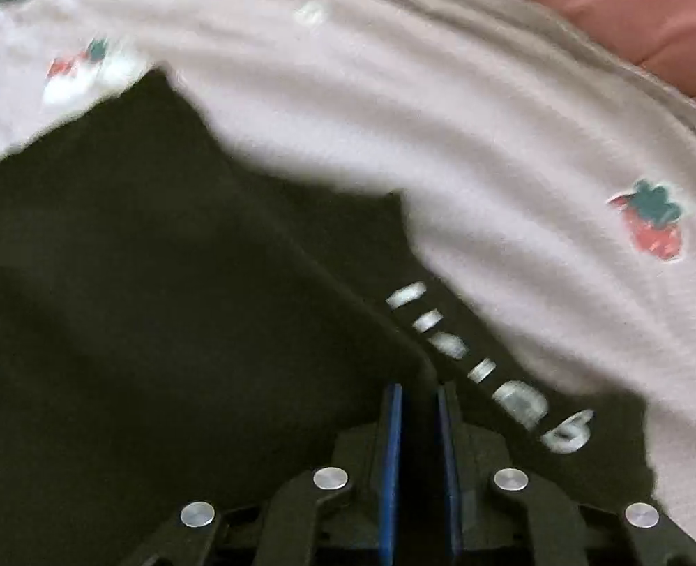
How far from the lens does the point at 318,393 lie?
130 millimetres

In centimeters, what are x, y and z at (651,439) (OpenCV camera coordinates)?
(11.5, 6.2, 12.7)

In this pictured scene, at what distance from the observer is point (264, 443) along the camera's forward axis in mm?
120

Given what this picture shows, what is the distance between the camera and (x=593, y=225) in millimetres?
185

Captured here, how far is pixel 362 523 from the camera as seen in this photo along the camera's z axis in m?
0.07

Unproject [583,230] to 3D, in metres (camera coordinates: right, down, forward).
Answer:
(0.113, -0.026, 0.184)

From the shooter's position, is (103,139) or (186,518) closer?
(186,518)

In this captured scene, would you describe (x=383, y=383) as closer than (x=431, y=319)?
Yes

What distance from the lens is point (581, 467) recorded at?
120mm

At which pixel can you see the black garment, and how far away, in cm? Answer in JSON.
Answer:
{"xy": [144, 319], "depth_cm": 13.7}

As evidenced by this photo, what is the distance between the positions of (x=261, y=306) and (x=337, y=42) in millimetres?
239

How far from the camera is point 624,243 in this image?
7.08 inches

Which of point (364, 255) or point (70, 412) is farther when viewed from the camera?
point (364, 255)

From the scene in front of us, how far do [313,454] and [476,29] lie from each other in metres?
0.34

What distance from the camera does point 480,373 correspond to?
139 millimetres

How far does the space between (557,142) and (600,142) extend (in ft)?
0.11

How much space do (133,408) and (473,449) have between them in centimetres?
10.2

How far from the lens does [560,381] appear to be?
0.464 ft
